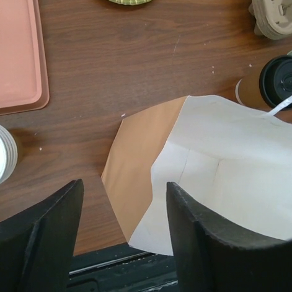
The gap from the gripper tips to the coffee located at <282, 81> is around 351 millimeters.
